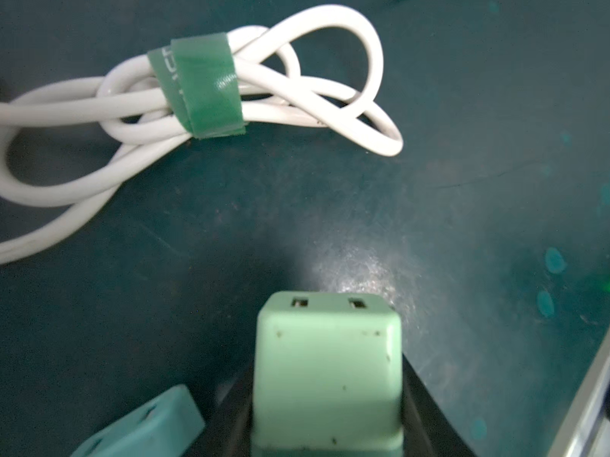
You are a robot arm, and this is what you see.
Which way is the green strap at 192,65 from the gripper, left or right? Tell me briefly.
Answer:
My answer: left.
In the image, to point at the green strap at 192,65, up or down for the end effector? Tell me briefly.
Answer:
Up from the camera's view.
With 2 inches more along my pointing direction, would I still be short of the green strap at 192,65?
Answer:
no
